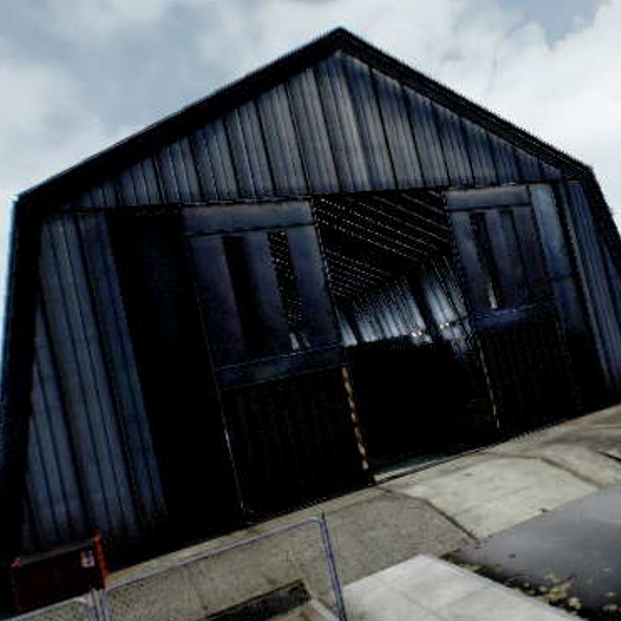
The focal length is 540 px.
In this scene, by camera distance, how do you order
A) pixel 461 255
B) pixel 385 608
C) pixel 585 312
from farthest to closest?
pixel 585 312 > pixel 461 255 > pixel 385 608

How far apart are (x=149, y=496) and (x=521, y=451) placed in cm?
1235

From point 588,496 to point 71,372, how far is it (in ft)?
49.5

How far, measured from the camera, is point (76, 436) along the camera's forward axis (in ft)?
52.6

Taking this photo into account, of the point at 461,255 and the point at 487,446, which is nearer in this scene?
the point at 487,446

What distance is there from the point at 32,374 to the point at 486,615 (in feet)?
44.2

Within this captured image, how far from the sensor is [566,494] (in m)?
13.9

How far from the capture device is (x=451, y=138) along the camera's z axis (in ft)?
73.8

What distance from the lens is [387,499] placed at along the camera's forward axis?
51.9ft

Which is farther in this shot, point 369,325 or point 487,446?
point 369,325

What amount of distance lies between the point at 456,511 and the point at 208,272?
35.0 ft

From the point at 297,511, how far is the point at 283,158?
40.2 feet

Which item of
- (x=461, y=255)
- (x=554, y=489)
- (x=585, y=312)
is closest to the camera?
(x=554, y=489)

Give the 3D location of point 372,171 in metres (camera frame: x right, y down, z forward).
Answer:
(2.48, -5.32, 20.93)

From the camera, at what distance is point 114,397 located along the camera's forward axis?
1656 cm

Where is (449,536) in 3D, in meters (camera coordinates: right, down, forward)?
(3.51, 5.68, 12.80)

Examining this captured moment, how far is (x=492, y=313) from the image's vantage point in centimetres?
2128

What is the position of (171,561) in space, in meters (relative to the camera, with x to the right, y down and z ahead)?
(-3.80, 6.99, 14.91)

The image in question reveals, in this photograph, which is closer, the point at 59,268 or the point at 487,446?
the point at 59,268

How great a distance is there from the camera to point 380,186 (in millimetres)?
20931

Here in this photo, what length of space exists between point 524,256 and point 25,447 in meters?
19.4

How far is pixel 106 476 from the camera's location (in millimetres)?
16061

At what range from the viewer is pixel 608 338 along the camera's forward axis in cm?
2332
